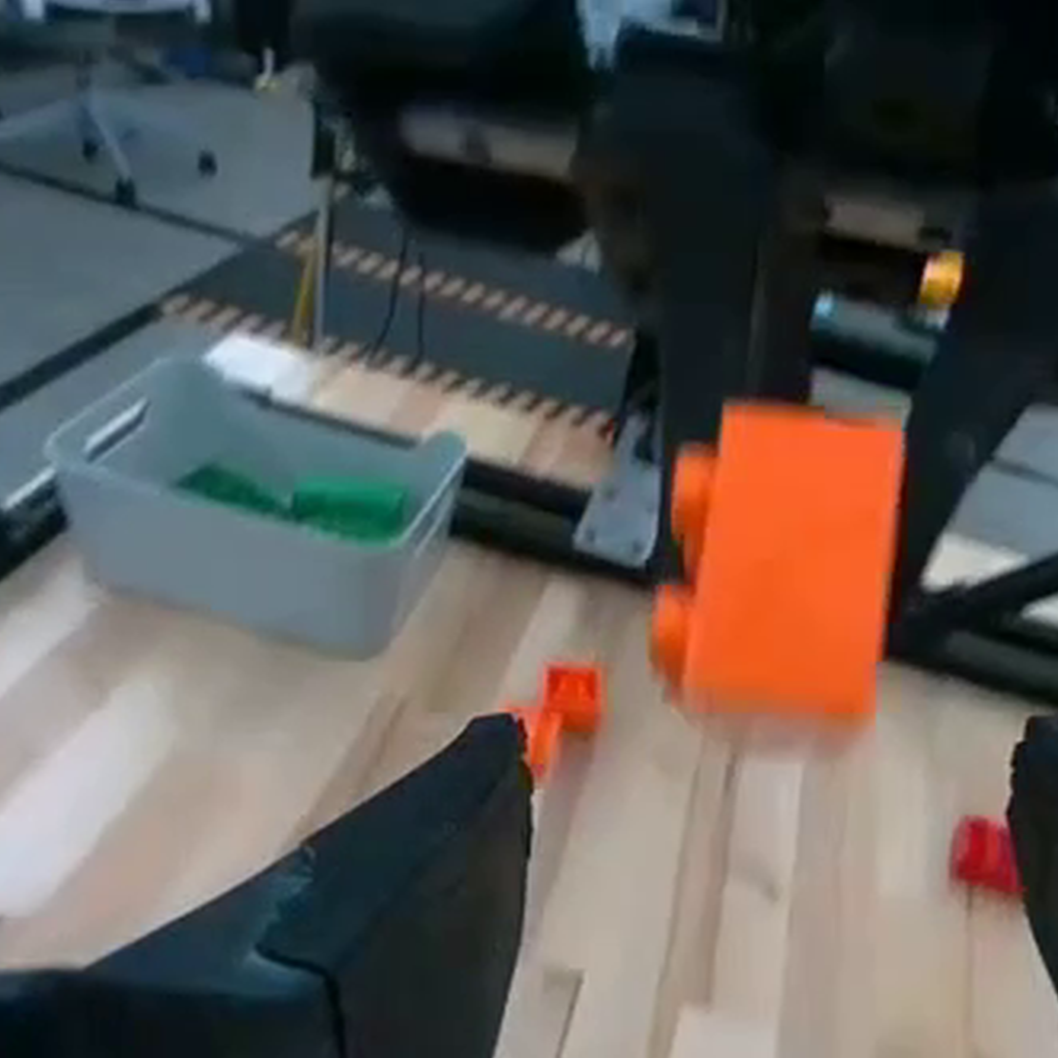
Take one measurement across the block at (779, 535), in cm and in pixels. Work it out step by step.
Real span ≈ 3.4 cm
Edges: (758, 711), (795, 406)
Span in the image = sqrt((795 - 758)^2 + (711 - 406)^2) = 307 px
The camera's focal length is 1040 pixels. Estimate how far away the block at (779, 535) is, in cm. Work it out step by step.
Distance = focal length * real span / span in the image = 1040 * 3.4 / 307 = 11.5 cm
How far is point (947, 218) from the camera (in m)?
0.166
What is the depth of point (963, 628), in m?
0.659
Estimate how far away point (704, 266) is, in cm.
15.4
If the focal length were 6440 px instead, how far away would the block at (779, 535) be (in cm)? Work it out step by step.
Distance = focal length * real span / span in the image = 6440 * 3.4 / 307 = 71.3 cm
